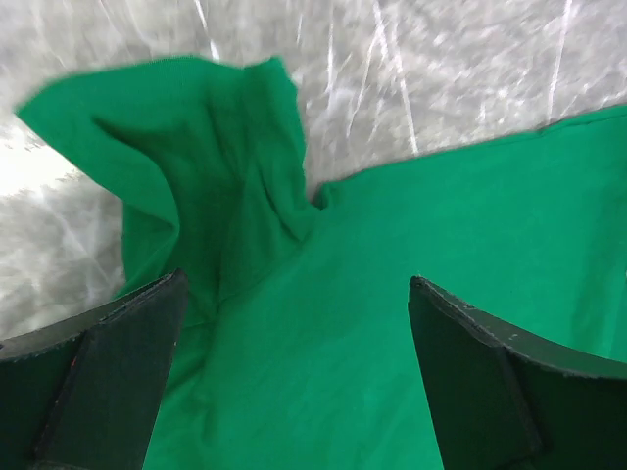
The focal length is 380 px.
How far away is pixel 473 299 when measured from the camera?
0.962 feet

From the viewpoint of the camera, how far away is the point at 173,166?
0.177m

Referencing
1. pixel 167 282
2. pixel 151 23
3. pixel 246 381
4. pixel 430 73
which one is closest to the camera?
pixel 167 282

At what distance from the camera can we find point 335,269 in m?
0.230

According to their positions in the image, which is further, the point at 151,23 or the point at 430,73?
the point at 430,73

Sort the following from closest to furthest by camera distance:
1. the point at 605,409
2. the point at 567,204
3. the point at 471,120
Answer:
1. the point at 605,409
2. the point at 471,120
3. the point at 567,204

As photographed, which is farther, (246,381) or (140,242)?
(246,381)

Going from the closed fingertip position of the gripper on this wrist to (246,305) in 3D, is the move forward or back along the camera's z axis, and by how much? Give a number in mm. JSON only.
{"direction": "forward", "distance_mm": 50}

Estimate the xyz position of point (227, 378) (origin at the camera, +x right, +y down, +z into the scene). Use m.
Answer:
(-0.045, 0.076, 0.206)

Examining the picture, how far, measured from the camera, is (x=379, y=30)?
216 millimetres

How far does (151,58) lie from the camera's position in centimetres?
16.8

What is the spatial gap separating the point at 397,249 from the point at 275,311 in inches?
3.57

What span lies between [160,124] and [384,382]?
214 mm

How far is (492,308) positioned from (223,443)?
22.2 centimetres

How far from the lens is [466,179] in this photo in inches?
10.50

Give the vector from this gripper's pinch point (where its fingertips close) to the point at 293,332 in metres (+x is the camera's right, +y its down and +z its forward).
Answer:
(-0.005, 0.038, 0.075)

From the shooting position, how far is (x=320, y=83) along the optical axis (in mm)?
206

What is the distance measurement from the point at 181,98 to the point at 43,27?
0.183 feet

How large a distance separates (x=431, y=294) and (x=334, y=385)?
0.149 m

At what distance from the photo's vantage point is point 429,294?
12.3cm

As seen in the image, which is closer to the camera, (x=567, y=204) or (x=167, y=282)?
(x=167, y=282)

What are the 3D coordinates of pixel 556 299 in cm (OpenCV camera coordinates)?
(22.2, 5.6, 34.5)

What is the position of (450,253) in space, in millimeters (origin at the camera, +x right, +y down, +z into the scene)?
(98, 11, 273)

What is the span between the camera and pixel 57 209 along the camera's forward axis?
0.534ft

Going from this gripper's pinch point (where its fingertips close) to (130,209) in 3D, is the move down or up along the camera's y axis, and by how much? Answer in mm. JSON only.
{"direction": "up", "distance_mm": 31}

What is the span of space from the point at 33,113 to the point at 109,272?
0.073m

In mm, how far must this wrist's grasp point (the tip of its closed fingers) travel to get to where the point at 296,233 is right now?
46
